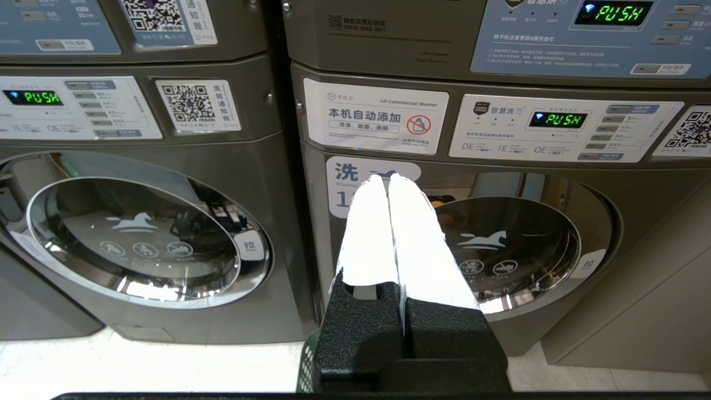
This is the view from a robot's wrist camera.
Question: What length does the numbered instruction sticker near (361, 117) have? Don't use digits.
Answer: nineteen centimetres

